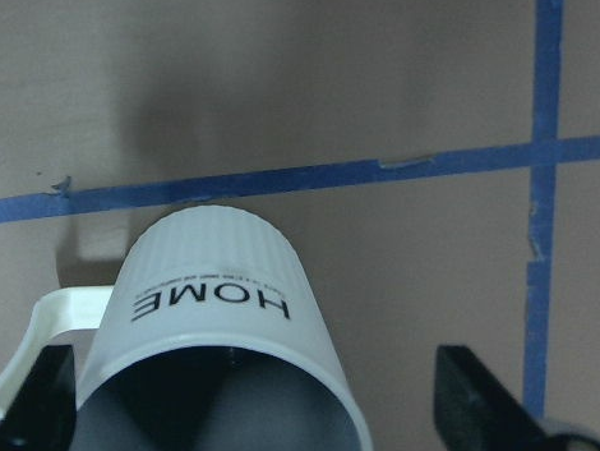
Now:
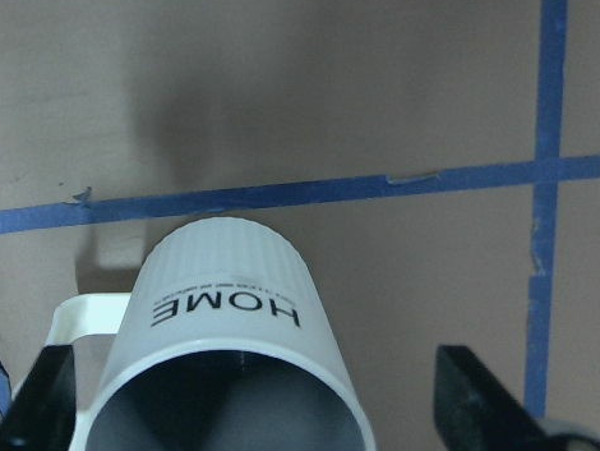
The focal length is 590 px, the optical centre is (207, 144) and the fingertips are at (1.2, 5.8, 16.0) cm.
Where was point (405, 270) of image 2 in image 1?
[398, 257]
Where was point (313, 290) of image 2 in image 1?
[304, 280]
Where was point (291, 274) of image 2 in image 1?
[281, 263]
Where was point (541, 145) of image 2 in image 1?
[538, 126]
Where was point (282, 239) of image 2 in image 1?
[271, 227]
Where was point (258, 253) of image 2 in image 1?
[246, 242]
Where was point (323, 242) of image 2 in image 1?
[313, 229]
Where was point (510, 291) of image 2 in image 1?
[507, 278]
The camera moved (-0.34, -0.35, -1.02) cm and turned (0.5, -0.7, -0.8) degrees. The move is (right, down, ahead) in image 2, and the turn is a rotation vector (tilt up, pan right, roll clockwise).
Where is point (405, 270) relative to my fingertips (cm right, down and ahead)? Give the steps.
Same point in image 1: (398, 257)
Lens distortion: small
Without the rotation = (398, 257) rotated by (-0.5, 0.7, 0.8) degrees = (405, 266)
Shift in y = 266 - 270 = -4 px, too small to triangulate
Depth by eye ≈ 25.5 cm
Right of the camera = (x - centre x) × depth / focal length = (405 - 207) × 25.5 / 590 = 8.6 cm
Down from the camera = (y - centre y) × depth / focal length = (270 - 144) × 25.5 / 590 = 5.4 cm
Offset = (right, down, depth) - fingertips = (8.6, 5.4, 25.5) - (1.2, 5.8, 16.0) = (7.4, -0.4, 9.5) cm
Between the fingers? no
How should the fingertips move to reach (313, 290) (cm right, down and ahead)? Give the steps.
Same point in image 1: (304, 280)
Lens distortion: small
Without the rotation = (304, 280) rotated by (-0.5, 0.7, 0.8) degrees = (310, 287)
Shift in x = 310 - 313 = -3 px, too small to triangulate
Depth by eye ≈ 21.0 cm
Right of the camera = (x - centre x) × depth / focal length = (313 - 207) × 21.0 / 590 = 3.8 cm
Down from the camera = (y - centre y) × depth / focal length = (290 - 144) × 21.0 / 590 = 5.2 cm
Offset = (right, down, depth) - fingertips = (3.8, 5.2, 21.0) - (1.2, 5.8, 16.0) = (2.6, -0.6, 5.0) cm
Between the fingers? no
